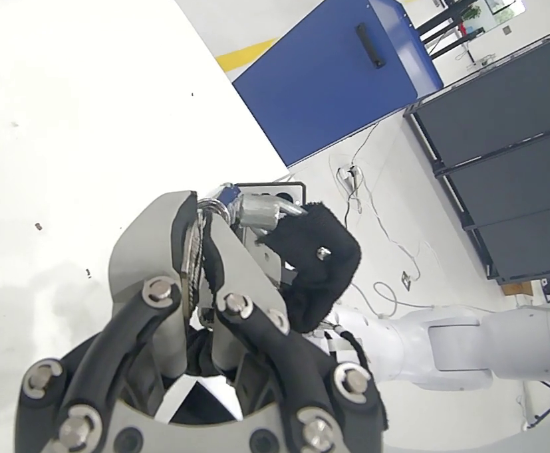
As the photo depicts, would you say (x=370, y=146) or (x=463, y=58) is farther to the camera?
(x=463, y=58)

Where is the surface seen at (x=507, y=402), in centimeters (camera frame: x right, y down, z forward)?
(227.9, 173.2, 353.5)

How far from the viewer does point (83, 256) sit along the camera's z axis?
0.351 m

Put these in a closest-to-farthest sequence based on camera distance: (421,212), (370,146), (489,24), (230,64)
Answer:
(230,64)
(370,146)
(421,212)
(489,24)

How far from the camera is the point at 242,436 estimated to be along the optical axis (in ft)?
0.201

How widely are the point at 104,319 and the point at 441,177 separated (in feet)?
13.556

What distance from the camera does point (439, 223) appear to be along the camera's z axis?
3.602 meters

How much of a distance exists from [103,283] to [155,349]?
13.21 inches

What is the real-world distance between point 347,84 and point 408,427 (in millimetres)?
2090

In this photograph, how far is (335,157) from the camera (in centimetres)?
238.2

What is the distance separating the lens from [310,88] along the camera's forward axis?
1100 mm

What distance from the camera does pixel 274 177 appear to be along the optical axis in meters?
0.706

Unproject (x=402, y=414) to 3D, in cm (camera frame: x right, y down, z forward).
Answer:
(77.8, 115.4, 213.9)

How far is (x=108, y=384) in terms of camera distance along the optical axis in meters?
0.061

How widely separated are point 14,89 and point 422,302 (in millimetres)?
2939

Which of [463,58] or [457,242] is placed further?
[463,58]

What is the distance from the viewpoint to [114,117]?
442 mm

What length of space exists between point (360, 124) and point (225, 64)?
1034 millimetres

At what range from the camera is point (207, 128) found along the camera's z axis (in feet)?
1.939

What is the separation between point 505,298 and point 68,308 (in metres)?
5.256

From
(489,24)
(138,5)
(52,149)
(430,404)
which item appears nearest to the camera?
(52,149)

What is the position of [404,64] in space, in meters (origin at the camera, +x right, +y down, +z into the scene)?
(0.372, -0.469, 0.996)

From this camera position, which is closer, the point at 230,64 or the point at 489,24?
the point at 230,64
